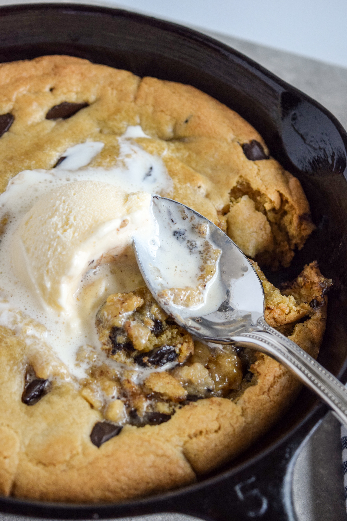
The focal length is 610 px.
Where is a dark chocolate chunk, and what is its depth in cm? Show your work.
Location: (156, 356)
Edge pixels: (135, 361), (176, 352)
Size in pixels = sqrt((176 - 135)**2 + (361 - 352)**2) = 42 px
Real size ~ 1.4 cm
Depth = focal length * real size / size in pixels = 610 * 1.4 / 42 = 20.3 cm
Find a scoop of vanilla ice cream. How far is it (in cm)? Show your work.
Location: (74, 237)
Edge pixels: (22, 280), (145, 192)
Size in pixels = sqrt((145 - 22)**2 + (280 - 192)**2) = 151 px
Real size ~ 5.2 cm
Depth = focal length * real size / size in pixels = 610 * 5.2 / 151 = 21.0 cm
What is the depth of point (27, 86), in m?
0.26
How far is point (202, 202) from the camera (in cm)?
23.9
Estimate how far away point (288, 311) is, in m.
0.22
